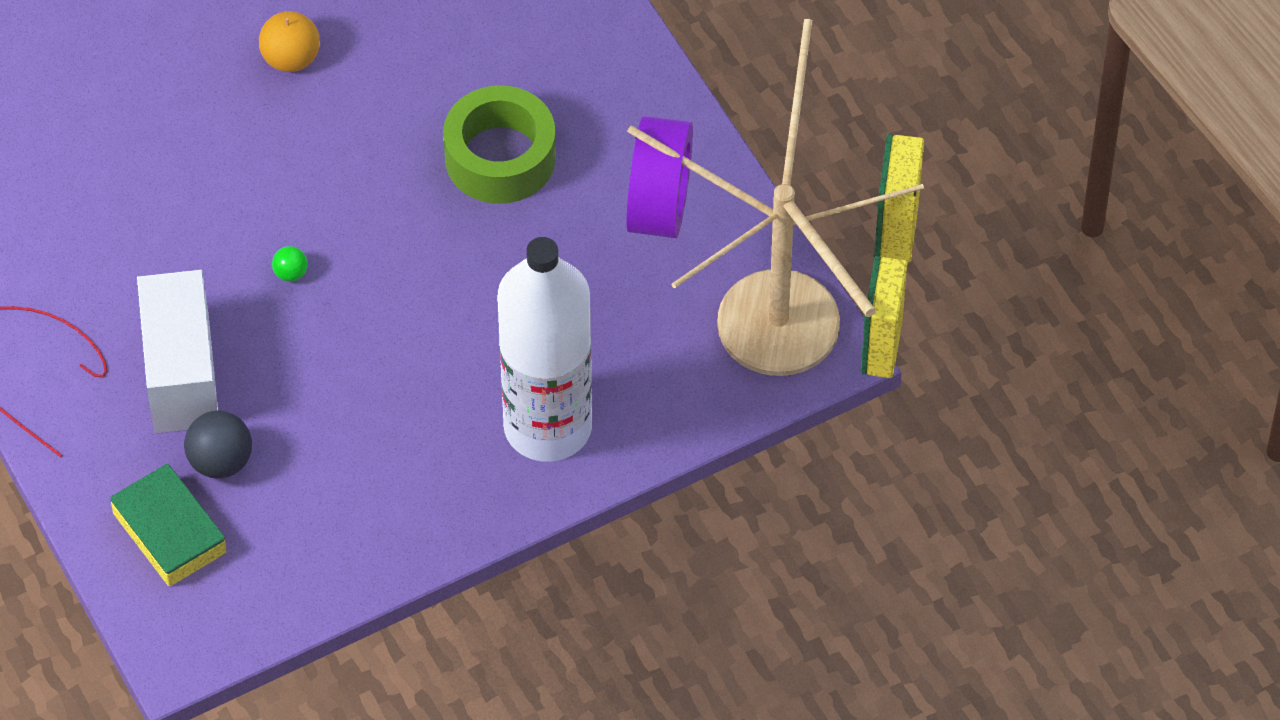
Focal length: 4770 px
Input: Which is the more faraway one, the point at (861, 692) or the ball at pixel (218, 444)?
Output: the point at (861, 692)
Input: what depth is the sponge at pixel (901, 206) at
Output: about 4.65 m
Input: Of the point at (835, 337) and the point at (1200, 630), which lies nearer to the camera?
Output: the point at (835, 337)
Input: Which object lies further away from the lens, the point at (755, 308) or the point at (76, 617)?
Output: the point at (76, 617)
